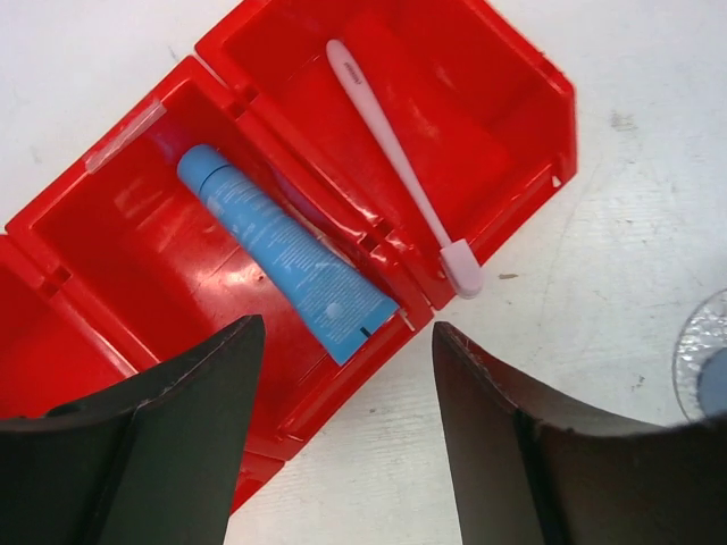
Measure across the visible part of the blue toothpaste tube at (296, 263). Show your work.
Real span: about 14.8 cm
Edges: (186, 153), (370, 337)
Span in pixels = sqrt((370 - 186)^2 + (337 - 153)^2) = 260 px
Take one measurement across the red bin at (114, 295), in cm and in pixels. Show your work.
Real span: about 18.2 cm
Edges: (142, 99), (389, 358)
Span in pixels = sqrt((389 - 142)^2 + (358 - 99)^2) = 358 px
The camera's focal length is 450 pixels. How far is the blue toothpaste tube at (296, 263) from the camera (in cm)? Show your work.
Depth = focal length * real span / span in pixels = 450 * 14.8 / 260 = 25.6 cm
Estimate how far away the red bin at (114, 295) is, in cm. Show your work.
Depth = focal length * real span / span in pixels = 450 * 18.2 / 358 = 22.9 cm
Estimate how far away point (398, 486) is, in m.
0.29
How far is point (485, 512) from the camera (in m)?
0.09
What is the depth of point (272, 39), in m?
0.24
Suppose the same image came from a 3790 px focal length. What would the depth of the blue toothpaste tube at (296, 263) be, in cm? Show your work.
Depth = focal length * real span / span in pixels = 3790 * 14.8 / 260 = 215.7 cm
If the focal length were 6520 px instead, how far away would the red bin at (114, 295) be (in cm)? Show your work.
Depth = focal length * real span / span in pixels = 6520 * 18.2 / 358 = 331.5 cm
